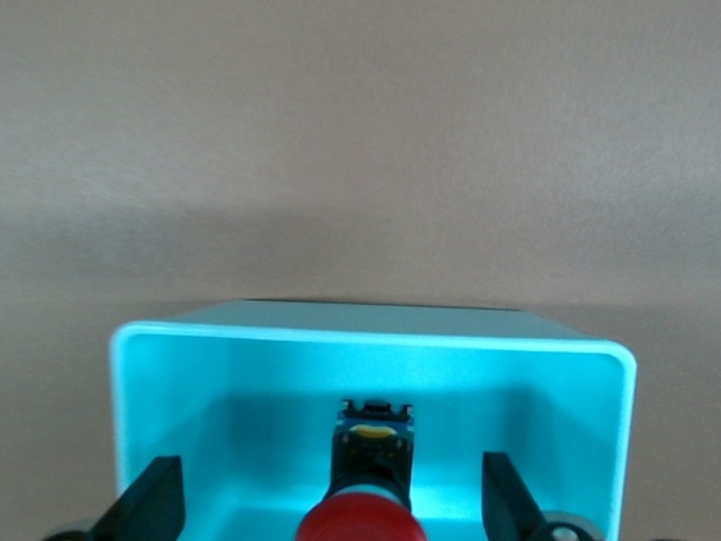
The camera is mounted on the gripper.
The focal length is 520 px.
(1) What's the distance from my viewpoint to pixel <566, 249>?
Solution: 199 mm.
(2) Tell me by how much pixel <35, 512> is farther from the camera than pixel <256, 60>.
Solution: 34 mm.
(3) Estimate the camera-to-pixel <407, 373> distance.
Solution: 209 mm.
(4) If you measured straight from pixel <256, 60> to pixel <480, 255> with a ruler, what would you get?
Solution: 115 mm.
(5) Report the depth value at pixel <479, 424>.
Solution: 210 mm.
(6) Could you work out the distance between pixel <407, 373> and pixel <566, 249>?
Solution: 80 mm.
